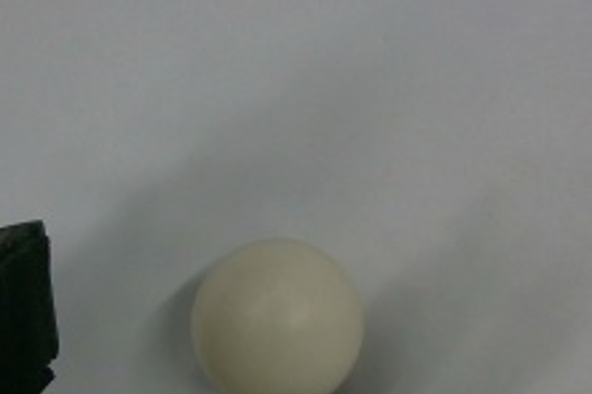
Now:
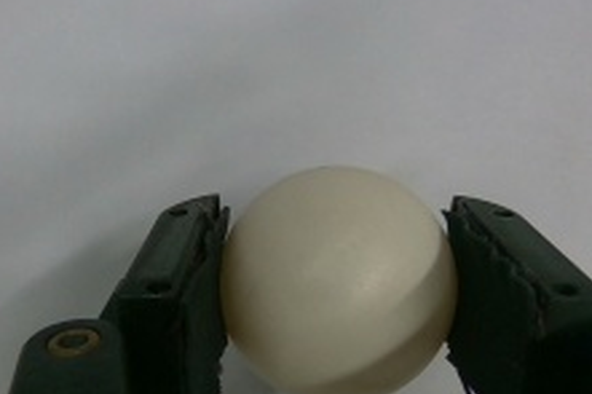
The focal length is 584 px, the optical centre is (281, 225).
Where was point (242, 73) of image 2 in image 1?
[196, 164]
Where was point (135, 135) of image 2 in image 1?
[108, 229]
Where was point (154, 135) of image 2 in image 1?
[124, 227]
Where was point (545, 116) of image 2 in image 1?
[468, 165]
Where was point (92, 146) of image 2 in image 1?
[72, 243]
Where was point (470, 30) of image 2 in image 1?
[391, 101]
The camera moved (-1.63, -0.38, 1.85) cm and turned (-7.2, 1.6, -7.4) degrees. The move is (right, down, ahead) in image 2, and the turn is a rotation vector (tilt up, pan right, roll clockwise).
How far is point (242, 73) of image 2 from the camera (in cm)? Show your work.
In image 1: (196, 164)
Lens distortion: small
Corrected for the turn = (196, 164) rotated by (7.2, -1.6, 7.4) degrees = (191, 76)
Parallax in x = 191 - 242 = -51 px
Pixels from centre = 191 - 281 = -90 px
Depth = (focal length · move right - pixels from centre · move ahead) / parallax = (584 · (-1.63) - (-90) · 1.85) / (-51) = (-951.92 - (-166.5)) / (-51) = -785.42 / (-51) = 15.4 cm
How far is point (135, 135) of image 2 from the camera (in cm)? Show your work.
In image 1: (108, 229)
Lens distortion: small
Corrected for the turn = (108, 229) rotated by (7.2, -1.6, 7.4) degrees = (94, 131)
Parallax in x = 94 - 135 = -41 px
Pixels from centre = 94 - 281 = -187 px
Depth = (focal length · move right - pixels from centre · move ahead) / parallax = (584 · (-1.63) - (-187) · 1.85) / (-41) = (-951.92 - (-345.95)) / (-41) = -605.97 / (-41) = 14.8 cm
